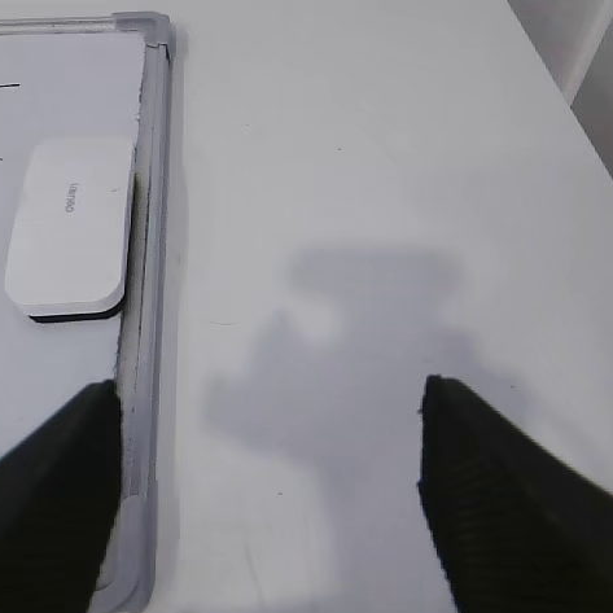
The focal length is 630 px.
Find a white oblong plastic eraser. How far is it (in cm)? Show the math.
Location: (69, 240)
Edges: (15, 222), (128, 231)
Span in pixels = sqrt((128 - 15)**2 + (231 - 222)**2) = 113 px
True span ~ 6.4 cm
Depth = focal length * true span / span in pixels = 630 * 6.4 / 113 = 35.7 cm
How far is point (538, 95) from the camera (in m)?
0.487
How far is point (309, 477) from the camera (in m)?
0.311
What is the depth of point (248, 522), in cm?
29.8
